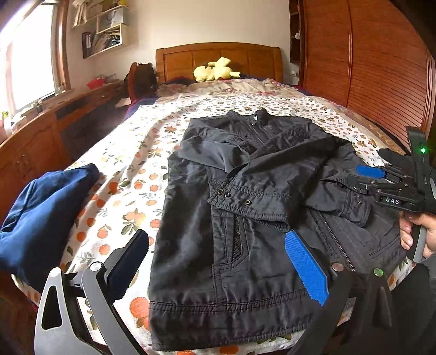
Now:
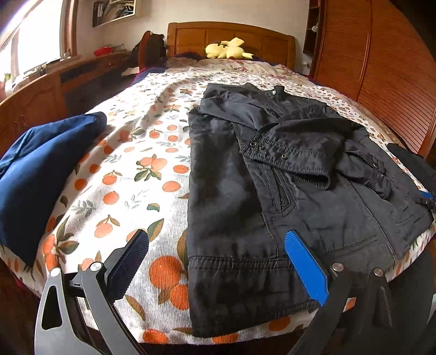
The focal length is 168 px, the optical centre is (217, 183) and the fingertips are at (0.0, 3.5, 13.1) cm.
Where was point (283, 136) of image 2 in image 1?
[250, 179]
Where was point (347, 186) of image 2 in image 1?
[316, 222]
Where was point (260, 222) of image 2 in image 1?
[208, 274]
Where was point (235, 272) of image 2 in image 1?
[178, 313]
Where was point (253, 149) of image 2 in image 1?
[220, 197]
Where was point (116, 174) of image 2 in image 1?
[107, 228]
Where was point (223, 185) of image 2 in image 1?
[183, 242]
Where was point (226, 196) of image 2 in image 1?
[181, 254]
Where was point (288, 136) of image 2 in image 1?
[255, 177]
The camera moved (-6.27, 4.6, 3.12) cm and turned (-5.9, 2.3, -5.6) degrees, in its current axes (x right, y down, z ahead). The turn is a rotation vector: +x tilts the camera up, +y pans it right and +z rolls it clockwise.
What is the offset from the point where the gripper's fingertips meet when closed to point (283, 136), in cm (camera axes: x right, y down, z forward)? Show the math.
Same point in image 1: (250, 179)
Lens distortion: too large to triangulate
Depth by eye ≈ 25.8 cm
Right of the camera ≈ 11.1 cm
Down from the camera ≈ -7.9 cm
From the fingertips = (right, down, depth) − fingertips = (11.1, -7.9, 25.8) − (0.0, 3.5, 13.1) = (11.1, -11.4, 12.7) cm
Between the fingers? no
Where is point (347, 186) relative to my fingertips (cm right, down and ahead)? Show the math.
Same point in image 1: (316, 222)
Lens distortion: too large to triangulate
Depth by eye ≈ 20.0 cm
Right of the camera ≈ 20.1 cm
Down from the camera ≈ 0.5 cm
From the fingertips = (right, down, depth) − fingertips = (20.1, 0.5, 20.0) − (0.0, 3.5, 13.1) = (20.1, -3.0, 6.9) cm
Between the fingers? no
